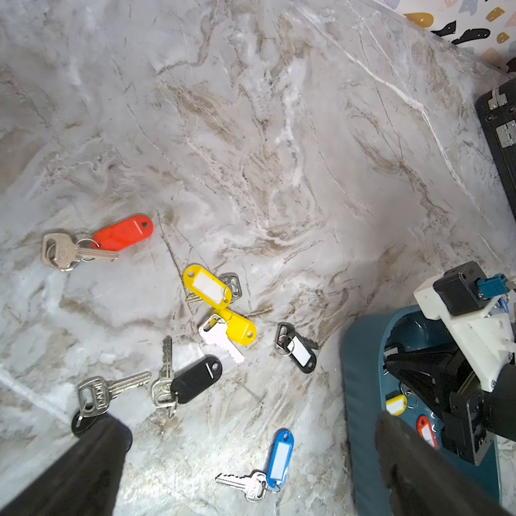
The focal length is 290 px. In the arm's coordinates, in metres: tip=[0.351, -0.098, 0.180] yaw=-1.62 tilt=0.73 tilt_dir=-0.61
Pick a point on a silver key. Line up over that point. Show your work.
Silver key: at (102, 389)
Going straight down, the gripper lands at: (166, 358)
Error right in the image ~ -0.048 m
Error up in the image ~ -0.019 m
Image right, in the arm's axes = (cos(yaw), sin(yaw)) = (cos(-1.62), sin(-1.62)) = (-0.049, -0.999)
Image up, in the arm's axes = (-sin(yaw), cos(yaw)) = (0.999, -0.049)
Move = error right * image right + error up * image up = -0.048 * (-0.049, -0.999) + (-0.019) * (0.999, -0.049) = (-0.017, 0.049) m
Target = tip + move = (0.351, -0.098) + (-0.017, 0.049) = (0.334, -0.049) m
Distance to move = sqrt((-0.017)**2 + 0.049**2) = 0.052 m
Lined up before the move (within 0.02 m)? 0.052 >= 0.02, so no
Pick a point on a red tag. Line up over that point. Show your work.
Red tag: at (130, 231)
Going straight down, the gripper lands at: (166, 358)
Error right in the image ~ -0.033 m
Error up in the image ~ 0.097 m
Image right, in the arm's axes = (cos(yaw), sin(yaw)) = (cos(-1.62), sin(-1.62)) = (-0.049, -0.999)
Image up, in the arm's axes = (-sin(yaw), cos(yaw)) = (0.999, -0.049)
Move = error right * image right + error up * image up = -0.033 * (-0.049, -0.999) + 0.097 * (0.999, -0.049) = (0.099, 0.028) m
Target = tip + move = (0.351, -0.098) + (0.099, 0.028) = (0.450, -0.070) m
Distance to move = sqrt(0.099**2 + 0.028**2) = 0.103 m
Lined up before the move (within 0.02 m)? 0.103 >= 0.02, so no
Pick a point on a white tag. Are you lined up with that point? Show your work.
White tag: at (299, 351)
Going straight down, the gripper lands at: (166, 358)
Error right in the image ~ 0.131 m
Error up in the image ~ -0.004 m
Image right, in the arm's axes = (cos(yaw), sin(yaw)) = (cos(-1.62), sin(-1.62)) = (-0.049, -0.999)
Image up, in the arm's axes = (-sin(yaw), cos(yaw)) = (0.999, -0.049)
Move = error right * image right + error up * image up = 0.131 * (-0.049, -0.999) + (-0.004) * (0.999, -0.049) = (-0.010, -0.131) m
Target = tip + move = (0.351, -0.098) + (-0.010, -0.131) = (0.341, -0.229) m
Distance to move = sqrt((-0.010)**2 + (-0.131)**2) = 0.131 m
Lined up (within 0.02 m)? 0.131 >= 0.02, so no
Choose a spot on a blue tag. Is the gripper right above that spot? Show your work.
Blue tag: at (282, 446)
Going straight down, the gripper lands at: (166, 358)
Error right in the image ~ 0.110 m
Error up in the image ~ -0.085 m
Image right, in the arm's axes = (cos(yaw), sin(yaw)) = (cos(-1.62), sin(-1.62)) = (-0.049, -0.999)
Image up, in the arm's axes = (-sin(yaw), cos(yaw)) = (0.999, -0.049)
Move = error right * image right + error up * image up = 0.110 * (-0.049, -0.999) + (-0.085) * (0.999, -0.049) = (-0.090, -0.106) m
Target = tip + move = (0.351, -0.098) + (-0.090, -0.106) = (0.261, -0.204) m
Distance to move = sqrt((-0.090)**2 + (-0.106)**2) = 0.139 m
Lined up (within 0.02 m)? 0.139 >= 0.02, so no
